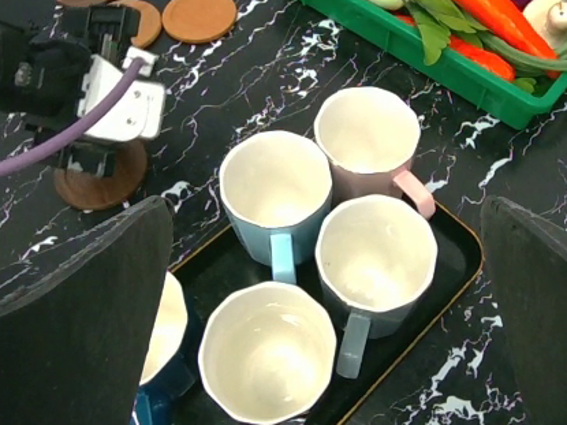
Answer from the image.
A person facing toward the camera: which side of the light blue cup at (276, 178) is the pink cup at (366, 130) on for them, right or left? Left.
If a sheet slid horizontally across the camera's lens and covered the pink cup at (366, 130) before the light blue cup at (276, 178), which side did it come in from, right or left? Right.
